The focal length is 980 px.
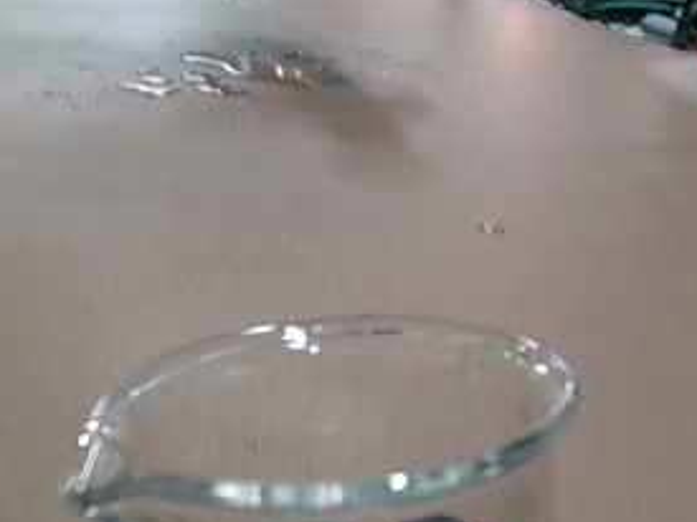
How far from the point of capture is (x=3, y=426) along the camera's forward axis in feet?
0.759

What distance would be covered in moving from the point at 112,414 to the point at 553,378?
0.372 feet

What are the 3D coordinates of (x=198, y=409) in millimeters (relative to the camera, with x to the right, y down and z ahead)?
(-26, 26, 183)

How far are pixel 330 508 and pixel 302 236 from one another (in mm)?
258

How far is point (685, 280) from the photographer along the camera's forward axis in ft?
1.106

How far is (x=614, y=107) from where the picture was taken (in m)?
0.630

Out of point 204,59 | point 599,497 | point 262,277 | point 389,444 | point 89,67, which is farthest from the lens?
point 204,59

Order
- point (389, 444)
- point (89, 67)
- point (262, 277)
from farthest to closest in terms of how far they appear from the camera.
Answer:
1. point (89, 67)
2. point (262, 277)
3. point (389, 444)

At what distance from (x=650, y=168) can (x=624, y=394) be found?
250 millimetres

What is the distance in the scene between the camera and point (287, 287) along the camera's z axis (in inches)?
12.38

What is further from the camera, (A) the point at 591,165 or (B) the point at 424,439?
(A) the point at 591,165

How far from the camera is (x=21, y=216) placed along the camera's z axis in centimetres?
36.6

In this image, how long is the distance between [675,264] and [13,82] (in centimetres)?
41.4

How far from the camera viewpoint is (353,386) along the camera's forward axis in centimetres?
19.2

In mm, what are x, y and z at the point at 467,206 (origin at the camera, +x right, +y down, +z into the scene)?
(50, -23, 407)

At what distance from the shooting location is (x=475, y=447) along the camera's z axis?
0.182 metres

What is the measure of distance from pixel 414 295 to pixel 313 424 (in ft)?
0.447

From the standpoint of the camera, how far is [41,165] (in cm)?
42.8

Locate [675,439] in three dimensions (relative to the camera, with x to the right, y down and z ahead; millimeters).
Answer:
(79, 43, 235)

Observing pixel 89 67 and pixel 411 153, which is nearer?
pixel 411 153

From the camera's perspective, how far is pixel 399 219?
1.260 feet

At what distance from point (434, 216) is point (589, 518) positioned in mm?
199

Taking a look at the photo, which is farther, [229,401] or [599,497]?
[599,497]
